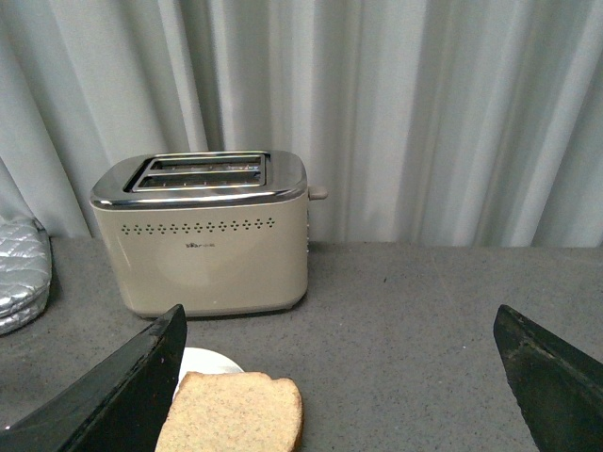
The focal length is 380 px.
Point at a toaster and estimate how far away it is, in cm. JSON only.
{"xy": [203, 236], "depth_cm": 42.6}
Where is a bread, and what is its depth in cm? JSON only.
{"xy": [236, 414], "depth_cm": 35.3}
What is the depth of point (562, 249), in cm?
64.3
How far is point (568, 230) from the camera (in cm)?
65.9
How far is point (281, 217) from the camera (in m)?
0.427
